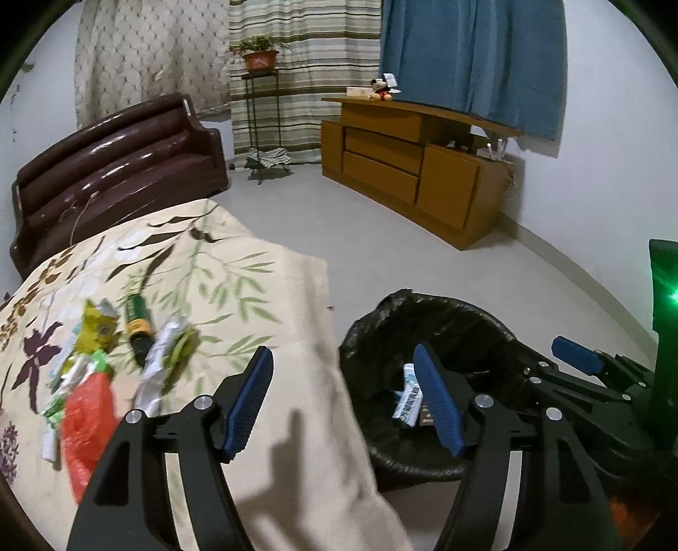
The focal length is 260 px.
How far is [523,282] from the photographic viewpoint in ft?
3.72

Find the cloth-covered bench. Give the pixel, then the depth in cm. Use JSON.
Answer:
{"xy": [237, 297], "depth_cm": 20.1}

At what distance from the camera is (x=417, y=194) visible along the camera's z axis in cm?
137.6

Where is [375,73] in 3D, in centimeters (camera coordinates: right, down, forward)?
(27.9, -183.9, 169.5)

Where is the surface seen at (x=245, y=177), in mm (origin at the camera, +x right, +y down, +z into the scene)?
(-894, -993, 2134)

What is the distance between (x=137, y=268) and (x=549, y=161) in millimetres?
1816

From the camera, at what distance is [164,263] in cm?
24.2

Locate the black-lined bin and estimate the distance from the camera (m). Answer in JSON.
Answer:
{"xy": [445, 322], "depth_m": 0.352}

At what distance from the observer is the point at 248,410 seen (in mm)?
81

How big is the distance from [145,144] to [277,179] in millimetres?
1314

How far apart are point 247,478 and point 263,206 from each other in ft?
5.77

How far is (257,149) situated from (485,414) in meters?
2.45

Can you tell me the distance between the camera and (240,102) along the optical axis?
1.85 meters

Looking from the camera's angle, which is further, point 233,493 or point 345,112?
point 345,112

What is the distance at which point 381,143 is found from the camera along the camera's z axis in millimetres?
1390

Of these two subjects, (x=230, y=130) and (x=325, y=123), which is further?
(x=230, y=130)

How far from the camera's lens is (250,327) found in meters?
0.18

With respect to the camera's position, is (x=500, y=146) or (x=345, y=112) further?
(x=345, y=112)

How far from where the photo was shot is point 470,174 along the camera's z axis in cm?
103.5
